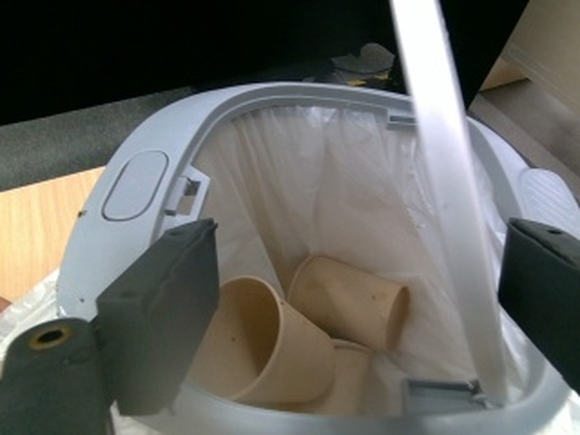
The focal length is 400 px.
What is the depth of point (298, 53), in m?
1.624
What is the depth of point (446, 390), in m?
0.133
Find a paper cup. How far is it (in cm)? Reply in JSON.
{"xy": [354, 303], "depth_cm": 29.9}
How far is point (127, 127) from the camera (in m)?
1.512
